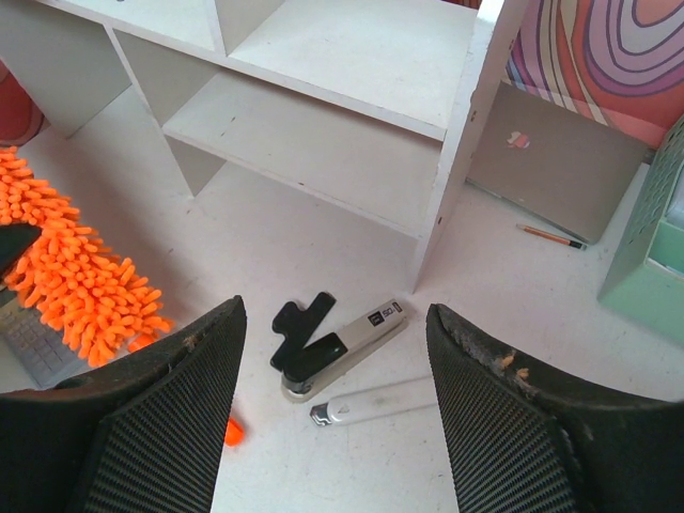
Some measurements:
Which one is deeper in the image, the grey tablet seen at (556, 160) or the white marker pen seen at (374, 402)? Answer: the grey tablet
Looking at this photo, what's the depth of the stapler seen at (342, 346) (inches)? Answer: roughly 16.2 in
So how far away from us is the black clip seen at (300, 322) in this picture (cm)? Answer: roughly 47.0 cm
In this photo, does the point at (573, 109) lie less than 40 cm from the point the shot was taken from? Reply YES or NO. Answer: NO
